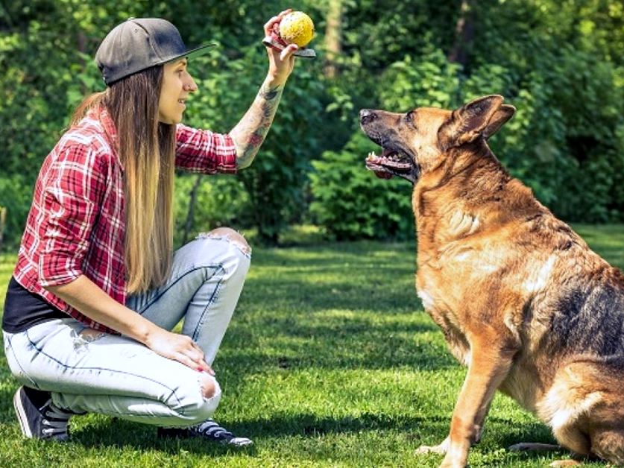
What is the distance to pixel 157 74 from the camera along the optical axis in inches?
183

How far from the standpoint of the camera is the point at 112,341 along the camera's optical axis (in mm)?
4635

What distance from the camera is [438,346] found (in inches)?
298

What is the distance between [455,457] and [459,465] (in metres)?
0.04

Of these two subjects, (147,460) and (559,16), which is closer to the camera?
(147,460)

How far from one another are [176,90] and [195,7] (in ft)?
42.0

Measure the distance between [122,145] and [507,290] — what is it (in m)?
1.72

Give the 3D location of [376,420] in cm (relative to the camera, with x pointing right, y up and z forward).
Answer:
(32, -94, 553)

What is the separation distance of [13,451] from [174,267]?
105cm

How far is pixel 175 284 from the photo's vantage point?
4.98 meters

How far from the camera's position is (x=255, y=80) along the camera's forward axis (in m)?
13.9

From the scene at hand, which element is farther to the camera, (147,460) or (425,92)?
(425,92)

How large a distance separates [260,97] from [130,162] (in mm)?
955

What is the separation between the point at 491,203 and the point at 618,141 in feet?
50.9

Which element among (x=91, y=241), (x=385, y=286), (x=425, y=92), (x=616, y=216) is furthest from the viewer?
(x=616, y=216)

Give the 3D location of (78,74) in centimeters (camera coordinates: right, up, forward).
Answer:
(-317, 217, 1502)

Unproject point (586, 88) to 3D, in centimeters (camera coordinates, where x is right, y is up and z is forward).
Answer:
(498, 265, 1977)

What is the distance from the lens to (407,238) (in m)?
15.7

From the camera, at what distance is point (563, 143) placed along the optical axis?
18.9m

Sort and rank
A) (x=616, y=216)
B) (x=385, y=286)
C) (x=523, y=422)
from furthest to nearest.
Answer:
1. (x=616, y=216)
2. (x=385, y=286)
3. (x=523, y=422)

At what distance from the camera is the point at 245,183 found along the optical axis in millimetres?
14424

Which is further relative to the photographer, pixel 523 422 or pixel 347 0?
pixel 347 0

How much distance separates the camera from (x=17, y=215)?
585 inches
